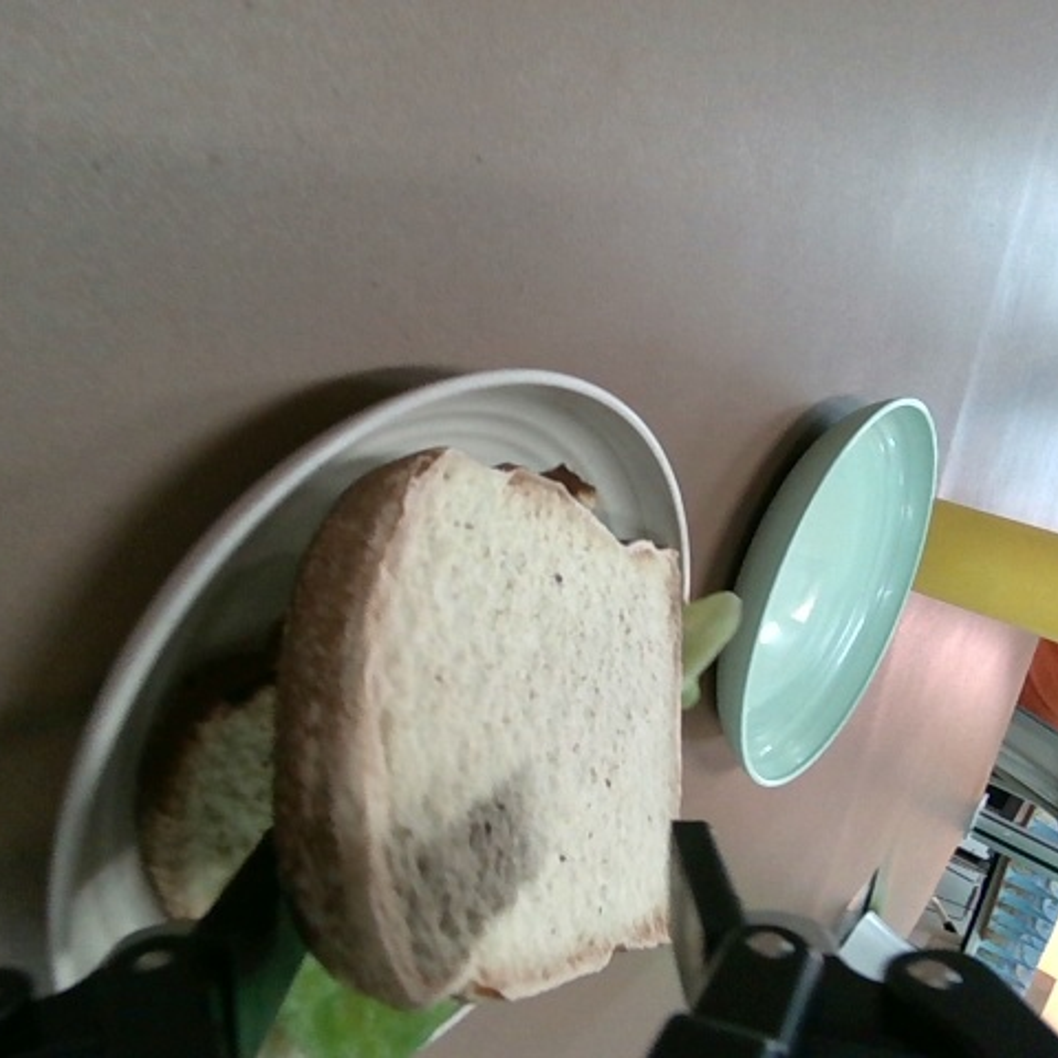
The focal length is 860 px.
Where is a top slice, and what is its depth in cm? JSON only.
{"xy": [499, 706], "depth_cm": 15.5}
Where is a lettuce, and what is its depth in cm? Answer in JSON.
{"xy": [353, 1021], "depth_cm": 20.0}
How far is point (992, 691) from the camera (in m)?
1.089
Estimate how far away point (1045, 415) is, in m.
0.779
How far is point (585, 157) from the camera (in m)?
0.221
